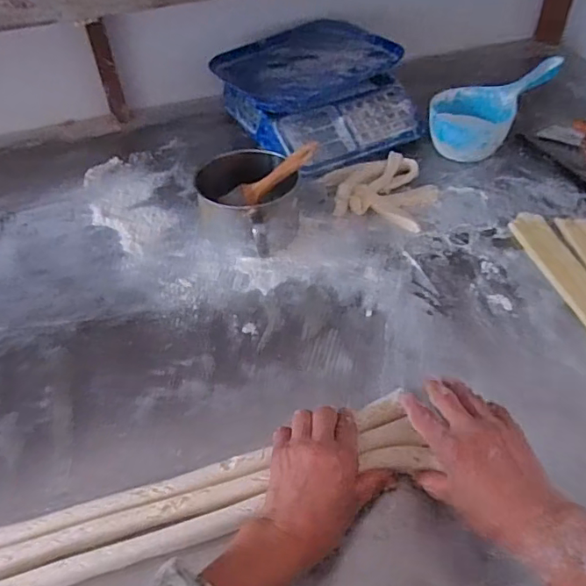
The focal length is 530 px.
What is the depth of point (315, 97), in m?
0.892
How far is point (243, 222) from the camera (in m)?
0.698
